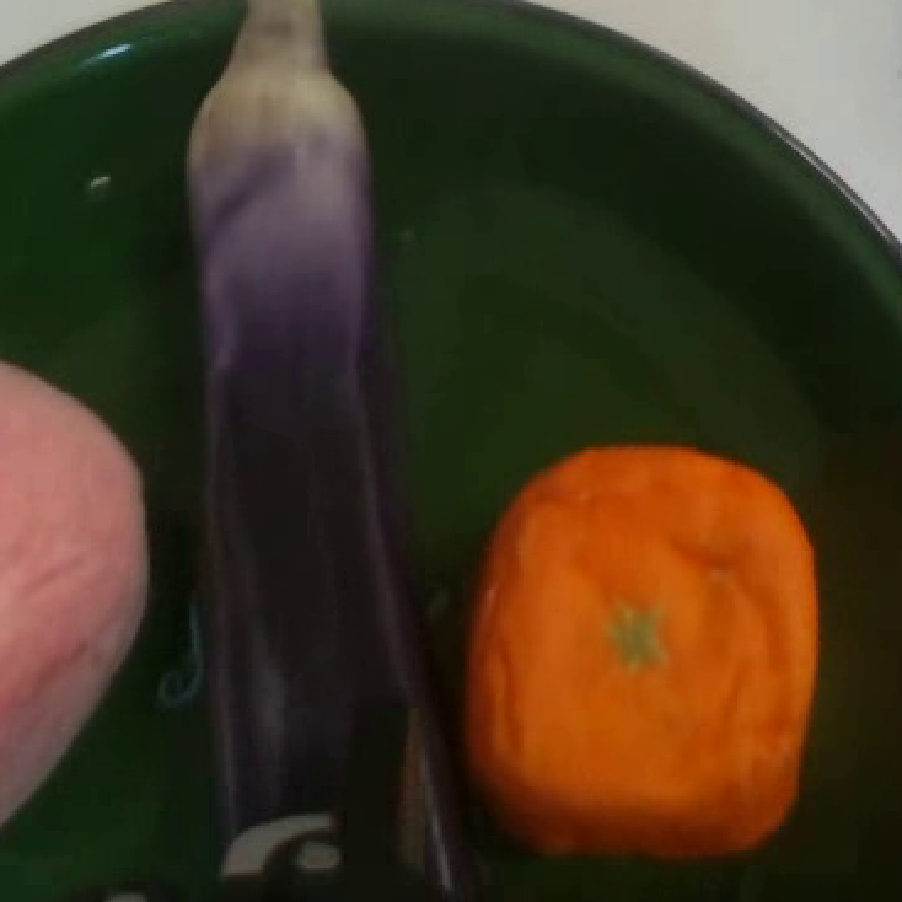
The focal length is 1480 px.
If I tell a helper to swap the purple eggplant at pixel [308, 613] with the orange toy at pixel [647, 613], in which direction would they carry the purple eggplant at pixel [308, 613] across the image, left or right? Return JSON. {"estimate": "right"}
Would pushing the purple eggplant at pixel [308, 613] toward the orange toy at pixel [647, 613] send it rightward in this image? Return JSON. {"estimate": "yes"}
